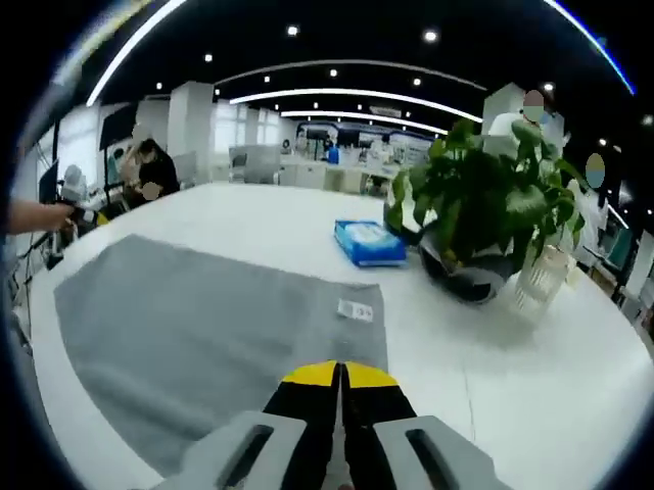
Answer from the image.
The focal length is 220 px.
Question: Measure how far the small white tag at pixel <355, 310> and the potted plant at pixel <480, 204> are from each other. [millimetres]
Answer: 219mm.

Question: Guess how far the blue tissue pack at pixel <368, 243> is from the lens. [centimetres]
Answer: 39.1cm.

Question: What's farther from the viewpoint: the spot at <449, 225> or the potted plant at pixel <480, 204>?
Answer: The spot at <449, 225>.

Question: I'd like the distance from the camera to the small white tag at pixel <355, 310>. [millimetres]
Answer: 281mm.

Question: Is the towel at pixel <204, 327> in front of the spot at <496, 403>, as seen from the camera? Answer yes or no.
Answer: No.

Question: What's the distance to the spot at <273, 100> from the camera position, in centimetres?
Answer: 477.3cm.

